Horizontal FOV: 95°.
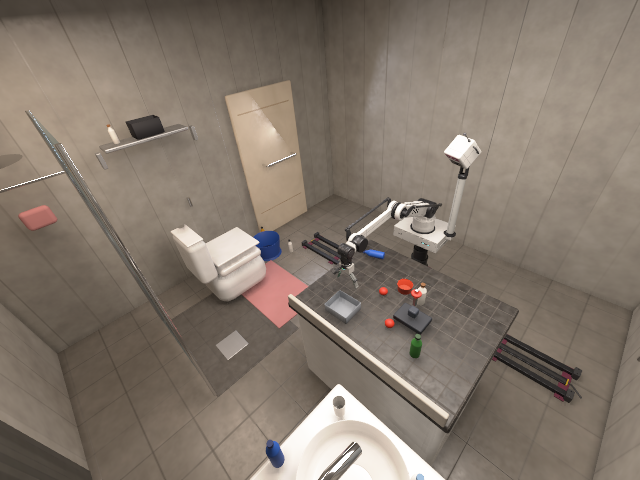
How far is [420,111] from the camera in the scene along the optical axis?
3083 mm

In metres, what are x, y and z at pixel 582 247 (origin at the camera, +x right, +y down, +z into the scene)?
(2.347, 0.067, 2.628)

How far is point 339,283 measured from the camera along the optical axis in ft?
6.61

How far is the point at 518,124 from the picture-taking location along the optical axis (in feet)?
8.29

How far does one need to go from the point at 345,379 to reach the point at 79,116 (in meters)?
2.73

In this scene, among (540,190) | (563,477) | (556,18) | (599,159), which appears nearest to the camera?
(563,477)

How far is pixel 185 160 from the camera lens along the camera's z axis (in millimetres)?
2899

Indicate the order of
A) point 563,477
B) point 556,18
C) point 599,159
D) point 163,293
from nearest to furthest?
point 563,477 → point 556,18 → point 599,159 → point 163,293

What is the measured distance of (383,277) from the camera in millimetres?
2023

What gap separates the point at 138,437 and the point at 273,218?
102.25 inches

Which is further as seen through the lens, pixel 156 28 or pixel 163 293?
pixel 163 293

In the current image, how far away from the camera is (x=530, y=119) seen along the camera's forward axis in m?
2.45

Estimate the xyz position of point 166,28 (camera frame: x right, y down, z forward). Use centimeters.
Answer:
(-125.0, -172.2, 239.3)

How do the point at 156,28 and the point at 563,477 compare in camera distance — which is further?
the point at 156,28

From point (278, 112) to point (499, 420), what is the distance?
11.381 feet

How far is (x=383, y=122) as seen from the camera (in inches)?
136.28

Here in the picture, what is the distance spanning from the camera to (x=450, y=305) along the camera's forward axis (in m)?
1.79

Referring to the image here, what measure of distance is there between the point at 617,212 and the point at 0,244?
475.5 cm

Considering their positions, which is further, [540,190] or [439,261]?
[439,261]

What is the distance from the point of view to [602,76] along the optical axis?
6.714 feet

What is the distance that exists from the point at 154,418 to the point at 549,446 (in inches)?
107.32

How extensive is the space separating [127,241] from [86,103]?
1201 mm

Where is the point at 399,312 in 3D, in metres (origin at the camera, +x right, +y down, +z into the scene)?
(0.464, 0.423, 1.716)
